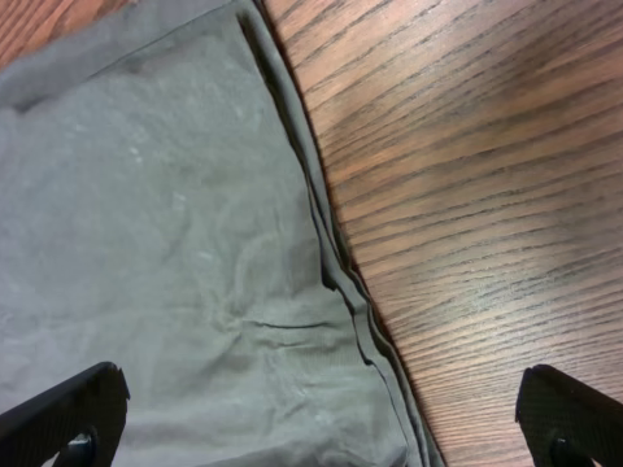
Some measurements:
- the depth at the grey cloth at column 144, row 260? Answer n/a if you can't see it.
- 242 millimeters
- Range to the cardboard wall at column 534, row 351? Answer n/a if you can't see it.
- n/a
